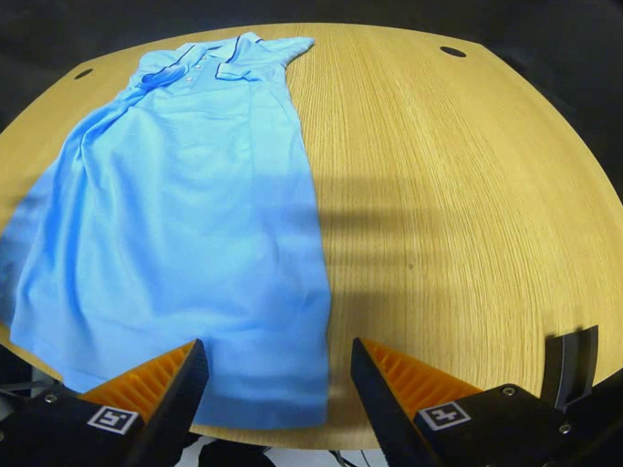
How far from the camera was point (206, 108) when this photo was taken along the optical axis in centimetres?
28.6

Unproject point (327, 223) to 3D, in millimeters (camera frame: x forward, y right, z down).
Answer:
(201, 12, -8)

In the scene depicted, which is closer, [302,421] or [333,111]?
[302,421]

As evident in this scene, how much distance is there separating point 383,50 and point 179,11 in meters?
0.47

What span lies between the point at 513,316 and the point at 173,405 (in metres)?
0.20

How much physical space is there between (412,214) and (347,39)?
1.423ft

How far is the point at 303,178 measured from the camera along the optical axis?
0.22m

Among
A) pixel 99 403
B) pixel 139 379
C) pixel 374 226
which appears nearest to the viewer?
pixel 99 403

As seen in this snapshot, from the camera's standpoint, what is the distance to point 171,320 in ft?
0.51

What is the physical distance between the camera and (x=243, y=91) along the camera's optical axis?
29.8cm

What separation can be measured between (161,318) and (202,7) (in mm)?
696

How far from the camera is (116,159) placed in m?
0.23

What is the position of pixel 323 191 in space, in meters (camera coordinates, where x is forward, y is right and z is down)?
(0.217, 0.009, -0.036)

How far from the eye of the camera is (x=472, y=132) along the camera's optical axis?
0.26 metres

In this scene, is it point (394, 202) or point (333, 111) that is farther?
point (333, 111)

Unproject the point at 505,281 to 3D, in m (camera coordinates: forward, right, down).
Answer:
(0.173, 0.140, 0.039)

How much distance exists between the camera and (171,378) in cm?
10.0

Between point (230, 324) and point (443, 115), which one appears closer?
point (230, 324)

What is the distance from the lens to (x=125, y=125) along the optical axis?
26.3 centimetres

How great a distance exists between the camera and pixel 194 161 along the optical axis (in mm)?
235

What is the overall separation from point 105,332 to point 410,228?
0.22 metres

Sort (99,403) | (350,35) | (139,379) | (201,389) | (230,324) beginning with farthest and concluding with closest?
(350,35) > (230,324) > (201,389) > (139,379) > (99,403)

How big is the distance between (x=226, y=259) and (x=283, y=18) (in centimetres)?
63.1
